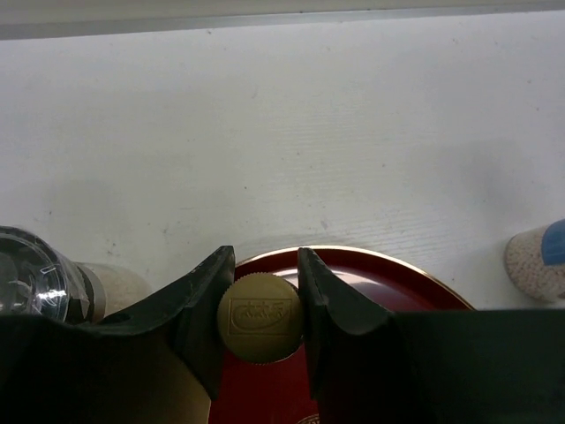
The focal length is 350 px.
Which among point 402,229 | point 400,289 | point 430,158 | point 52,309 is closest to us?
point 52,309

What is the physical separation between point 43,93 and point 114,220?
13.8 centimetres

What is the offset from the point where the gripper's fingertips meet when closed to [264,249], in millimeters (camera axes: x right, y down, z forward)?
(-4, 9, 126)

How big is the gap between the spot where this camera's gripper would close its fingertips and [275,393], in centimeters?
14.3

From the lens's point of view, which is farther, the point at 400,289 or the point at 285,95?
the point at 285,95

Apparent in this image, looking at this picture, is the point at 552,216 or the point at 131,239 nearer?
the point at 131,239

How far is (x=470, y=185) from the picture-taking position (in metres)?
0.304

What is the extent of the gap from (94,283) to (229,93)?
0.693 feet

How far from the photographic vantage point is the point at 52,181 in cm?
27.8

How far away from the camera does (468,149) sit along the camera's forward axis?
0.314 metres

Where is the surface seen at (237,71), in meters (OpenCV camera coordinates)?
(-0.036, -0.136, 0.321)

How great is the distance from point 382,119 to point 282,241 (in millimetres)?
149

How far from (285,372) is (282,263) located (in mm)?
78

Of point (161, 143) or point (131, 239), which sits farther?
point (161, 143)

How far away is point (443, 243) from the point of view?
11.31 inches

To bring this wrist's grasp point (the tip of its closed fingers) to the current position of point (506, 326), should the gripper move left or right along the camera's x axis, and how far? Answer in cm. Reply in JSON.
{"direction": "right", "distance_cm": 2.7}

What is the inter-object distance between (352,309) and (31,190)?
0.294 m

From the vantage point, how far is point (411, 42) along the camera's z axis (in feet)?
1.132

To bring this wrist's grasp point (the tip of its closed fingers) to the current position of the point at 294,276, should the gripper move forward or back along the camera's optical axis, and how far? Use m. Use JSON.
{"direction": "forward", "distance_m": 0.109}

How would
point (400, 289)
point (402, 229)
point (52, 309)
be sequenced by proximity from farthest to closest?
point (402, 229), point (400, 289), point (52, 309)

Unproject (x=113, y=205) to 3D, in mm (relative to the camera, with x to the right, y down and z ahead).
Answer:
(-131, -9, 276)

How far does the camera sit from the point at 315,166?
0.299m

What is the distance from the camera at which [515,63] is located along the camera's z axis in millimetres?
348

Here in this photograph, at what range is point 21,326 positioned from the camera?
1.31 inches

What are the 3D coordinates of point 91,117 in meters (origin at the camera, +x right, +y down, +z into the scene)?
(-0.160, -0.086, 0.296)

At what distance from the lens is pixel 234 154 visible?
296 millimetres

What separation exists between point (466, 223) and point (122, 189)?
0.956ft
